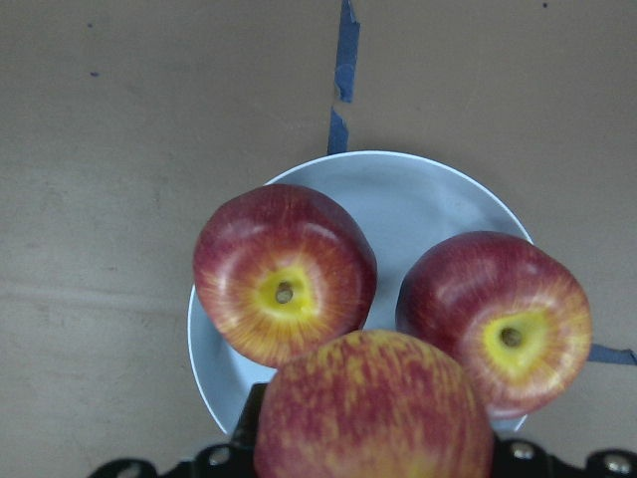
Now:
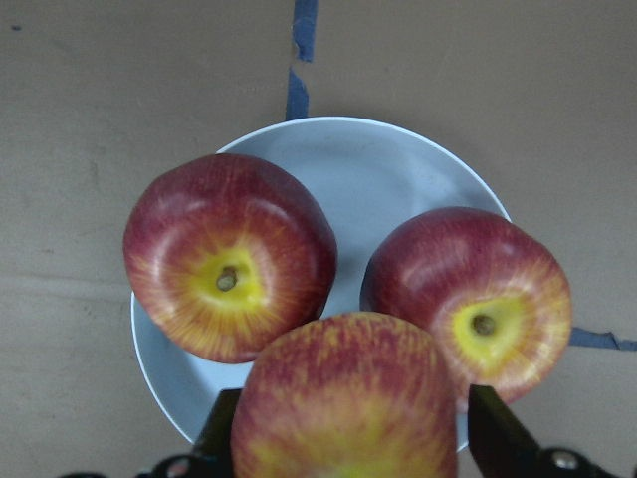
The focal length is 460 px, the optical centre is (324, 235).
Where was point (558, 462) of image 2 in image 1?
on the gripper
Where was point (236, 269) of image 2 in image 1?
[292, 284]
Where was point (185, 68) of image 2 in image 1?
[240, 108]
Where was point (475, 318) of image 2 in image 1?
[503, 330]
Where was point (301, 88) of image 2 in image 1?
[341, 125]
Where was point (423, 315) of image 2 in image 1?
[457, 327]
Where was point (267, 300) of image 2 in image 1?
[318, 312]
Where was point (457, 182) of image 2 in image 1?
[483, 209]
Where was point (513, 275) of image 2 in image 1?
[537, 292]
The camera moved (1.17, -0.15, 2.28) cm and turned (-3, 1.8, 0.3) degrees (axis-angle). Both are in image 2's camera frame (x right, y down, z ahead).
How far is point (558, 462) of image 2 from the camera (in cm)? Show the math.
Match in image 1: it moves with the camera, so can't triangulate
Depth ≈ 10.5 cm
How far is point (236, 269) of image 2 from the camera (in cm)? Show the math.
Match in image 1: (292, 284)
Lens distortion: small
With the camera's turn undone = (292, 284) rotated by (3, -1.8, -0.3) degrees = (278, 260)
Shift in x = 278 - 236 = 42 px
Pixels from centre = 278 - 324 = -46 px
Depth = (focal length * move right - pixels from centre * move ahead) / shift = (460 * 1.17 - (-46) * 2.28) / 42 = (538.2 - (-104.88)) / 42 = 643.08 / 42 = 15.3 cm
